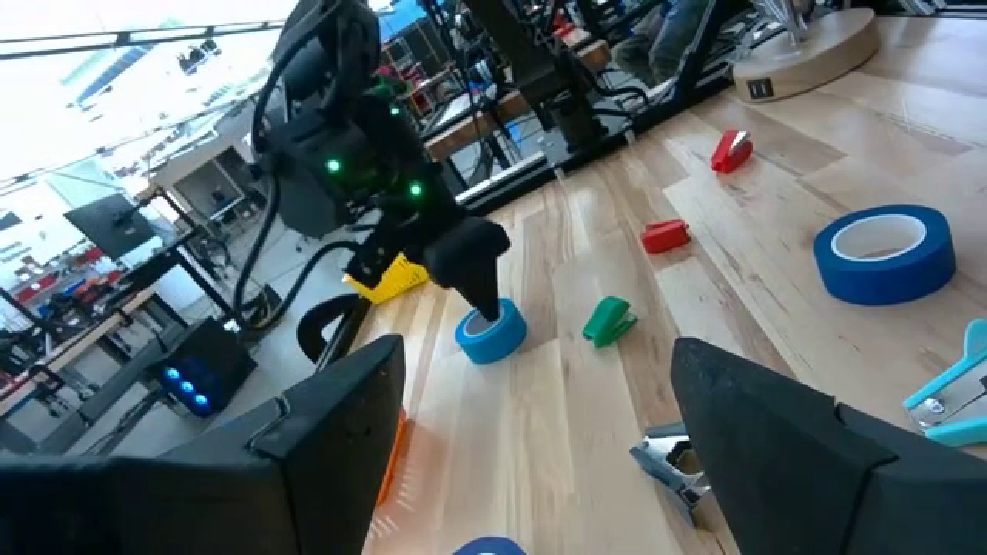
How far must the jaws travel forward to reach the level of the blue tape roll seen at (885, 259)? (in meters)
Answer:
Around 0.146 meters to go.
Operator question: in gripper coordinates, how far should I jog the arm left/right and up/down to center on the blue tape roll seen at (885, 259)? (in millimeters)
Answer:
You'd move 189 millimeters to the right and 20 millimeters down.
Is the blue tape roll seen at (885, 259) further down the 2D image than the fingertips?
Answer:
No.
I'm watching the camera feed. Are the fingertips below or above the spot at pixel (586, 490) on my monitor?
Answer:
In the photo, the fingertips are above the spot at pixel (586, 490).
